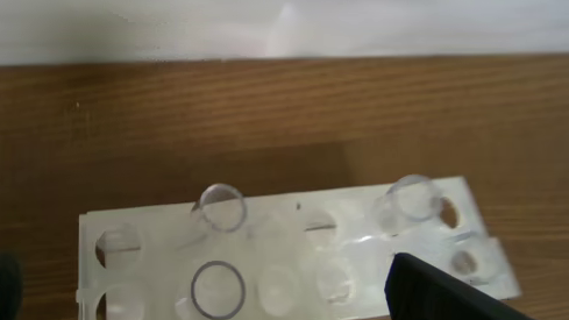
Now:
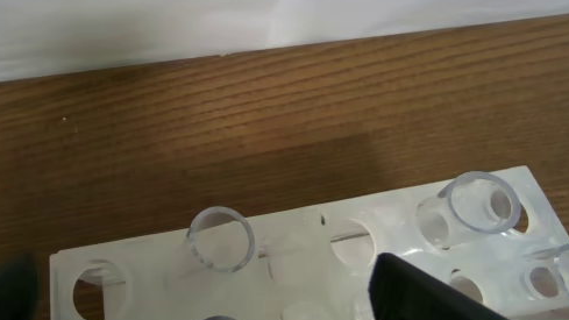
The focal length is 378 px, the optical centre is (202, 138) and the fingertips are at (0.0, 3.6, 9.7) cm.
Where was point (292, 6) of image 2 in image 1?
[289, 24]
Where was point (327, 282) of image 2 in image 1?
[297, 253]
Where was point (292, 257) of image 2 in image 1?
[271, 233]
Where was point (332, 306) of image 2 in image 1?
[299, 272]
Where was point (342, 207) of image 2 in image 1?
[315, 197]
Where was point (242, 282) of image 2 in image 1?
[232, 245]
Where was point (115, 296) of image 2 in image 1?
[117, 260]
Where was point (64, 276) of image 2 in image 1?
[91, 232]
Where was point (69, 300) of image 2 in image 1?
[92, 252]
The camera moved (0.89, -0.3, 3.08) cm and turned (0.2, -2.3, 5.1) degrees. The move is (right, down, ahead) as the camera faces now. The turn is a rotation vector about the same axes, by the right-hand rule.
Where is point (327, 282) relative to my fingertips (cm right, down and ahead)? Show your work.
Same point in image 1: (297, 253)
Lens distortion: small
Without the rotation = (297, 253) rotated by (-0.2, 2.3, -5.1) degrees = (323, 246)
Shift in y = 246 − 282 = -36 px
Pixels from centre = 246 − 138 = 108 px
Depth = (focal length × move down − pixels from centre × move ahead) ÷ shift = (378 × (-0.3) − 108 × 3.08) ÷ (-36) = (-113.4 − 332.64) ÷ (-36) = -446.04 ÷ (-36) = 12.4 cm
Right of the camera = (x − centre x) × depth ÷ focal length = (327 − 202) × 12.4 ÷ 378 = 4.1 cm
Down from the camera = (y − centre y) × depth ÷ focal length = (282 − 138) × 12.4 ÷ 378 = 4.7 cm
Offset = (right, down, depth) − fingertips = (4.1, 4.7, 12.4) − (0.0, 3.6, 9.7) = (4.1, 1.1, 2.7) cm
If I closed now, would that point be between the fingertips? no
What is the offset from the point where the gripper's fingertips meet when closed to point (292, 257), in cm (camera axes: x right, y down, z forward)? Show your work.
Same point in image 1: (271, 233)
Lens distortion: small
Without the rotation = (271, 233) rotated by (-0.2, 2.3, -5.1) degrees = (295, 228)
Shift in y = 228 − 257 = -29 px
Pixels from centre = 228 − 138 = 90 px
Depth = (focal length × move down − pixels from centre × move ahead) ÷ shift = (378 × (-0.3) − 90 × 3.08) ÷ (-29) = (-113.4 − 277.2) ÷ (-29) = -390.6 ÷ (-29) = 13.5 cm
Right of the camera = (x − centre x) × depth ÷ focal length = (292 − 202) × 13.5 ÷ 378 = 3.2 cm
Down from the camera = (y − centre y) × depth ÷ focal length = (257 − 138) × 13.5 ÷ 378 = 4.2 cm
Offset = (right, down, depth) − fingertips = (3.2, 4.2, 13.5) − (0.0, 3.6, 9.7) = (3.2, 0.6, 3.8) cm
If I closed now, would that point be between the fingertips? no
